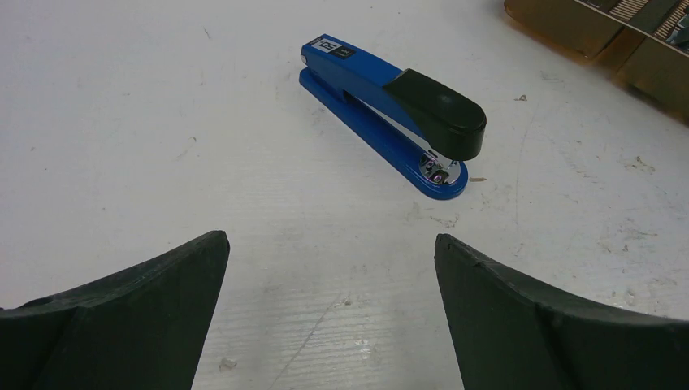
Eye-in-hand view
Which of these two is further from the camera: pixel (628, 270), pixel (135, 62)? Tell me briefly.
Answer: Pixel (135, 62), by depth.
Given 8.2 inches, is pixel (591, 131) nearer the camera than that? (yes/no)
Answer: no
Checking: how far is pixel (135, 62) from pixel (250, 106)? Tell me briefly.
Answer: I'd say 4.4 inches.
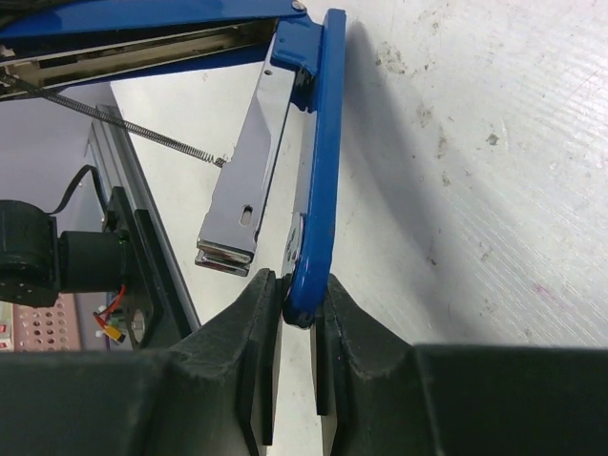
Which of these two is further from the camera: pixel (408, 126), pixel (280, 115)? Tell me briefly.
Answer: Pixel (408, 126), by depth.
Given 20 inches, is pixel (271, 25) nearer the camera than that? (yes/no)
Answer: yes
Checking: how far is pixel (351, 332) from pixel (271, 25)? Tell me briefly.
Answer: I'd say 5.8 inches.
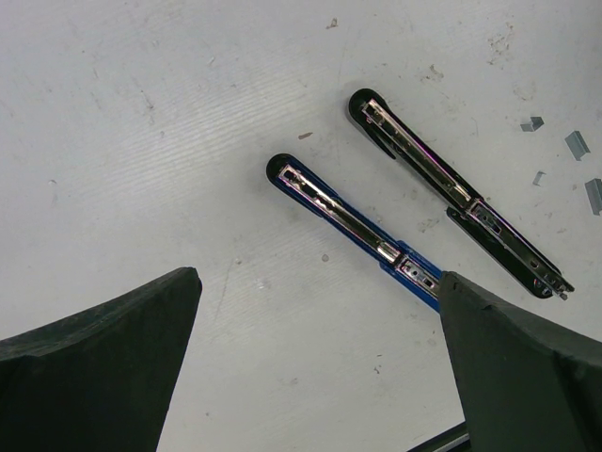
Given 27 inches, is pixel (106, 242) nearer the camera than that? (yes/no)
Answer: yes
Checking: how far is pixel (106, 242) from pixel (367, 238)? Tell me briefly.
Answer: I'd say 8.6 inches.
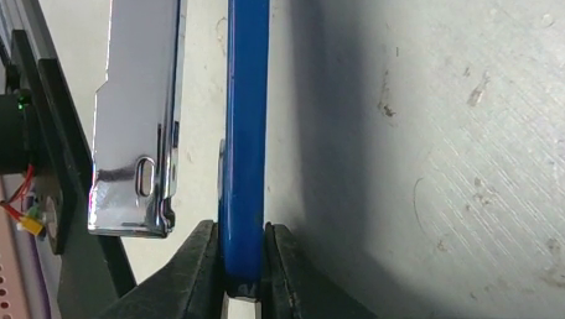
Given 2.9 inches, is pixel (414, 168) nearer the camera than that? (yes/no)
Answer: no
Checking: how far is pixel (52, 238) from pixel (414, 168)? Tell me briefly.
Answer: I'd say 13.0 inches.
